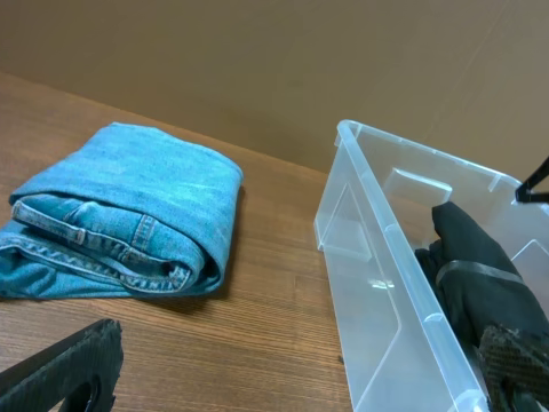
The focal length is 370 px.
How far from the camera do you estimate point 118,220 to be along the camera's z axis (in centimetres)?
29.7

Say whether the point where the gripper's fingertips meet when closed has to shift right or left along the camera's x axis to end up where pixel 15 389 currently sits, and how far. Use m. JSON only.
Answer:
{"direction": "left", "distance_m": 0.050}

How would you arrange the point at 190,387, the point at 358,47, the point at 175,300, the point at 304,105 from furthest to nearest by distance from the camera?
the point at 304,105 > the point at 358,47 > the point at 175,300 > the point at 190,387

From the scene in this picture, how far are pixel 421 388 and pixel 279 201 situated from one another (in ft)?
1.08

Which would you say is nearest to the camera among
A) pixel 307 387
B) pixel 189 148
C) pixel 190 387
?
pixel 190 387

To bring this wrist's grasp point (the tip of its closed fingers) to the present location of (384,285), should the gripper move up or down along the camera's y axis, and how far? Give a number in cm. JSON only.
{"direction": "down", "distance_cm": 2.2}

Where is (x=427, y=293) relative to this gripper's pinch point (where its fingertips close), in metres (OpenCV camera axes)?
(0.080, 0.016, 0.111)

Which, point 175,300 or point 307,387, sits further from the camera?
point 175,300

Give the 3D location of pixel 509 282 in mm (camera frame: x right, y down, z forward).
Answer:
(195, 63, 291)

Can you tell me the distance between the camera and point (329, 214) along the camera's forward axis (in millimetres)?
419

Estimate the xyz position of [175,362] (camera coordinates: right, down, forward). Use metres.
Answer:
(-0.070, 0.111, 0.268)

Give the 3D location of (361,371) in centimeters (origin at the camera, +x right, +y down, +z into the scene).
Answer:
(6.5, 12.3, 27.1)

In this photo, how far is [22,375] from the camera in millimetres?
68

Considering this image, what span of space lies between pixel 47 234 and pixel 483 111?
591 millimetres

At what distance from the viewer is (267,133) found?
0.59 meters

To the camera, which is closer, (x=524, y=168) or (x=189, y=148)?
(x=189, y=148)

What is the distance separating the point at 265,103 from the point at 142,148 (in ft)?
0.71

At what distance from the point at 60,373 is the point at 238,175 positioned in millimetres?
380

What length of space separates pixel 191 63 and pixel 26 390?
538 millimetres

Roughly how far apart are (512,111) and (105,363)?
65.3 cm

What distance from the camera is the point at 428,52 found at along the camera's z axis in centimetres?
51.8

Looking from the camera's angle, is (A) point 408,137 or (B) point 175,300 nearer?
(B) point 175,300

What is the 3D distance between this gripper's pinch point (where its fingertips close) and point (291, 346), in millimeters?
229

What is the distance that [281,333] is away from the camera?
317 millimetres

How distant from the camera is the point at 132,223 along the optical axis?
0.30m

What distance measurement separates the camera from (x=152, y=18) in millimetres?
516

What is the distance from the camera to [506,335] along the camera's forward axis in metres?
0.08
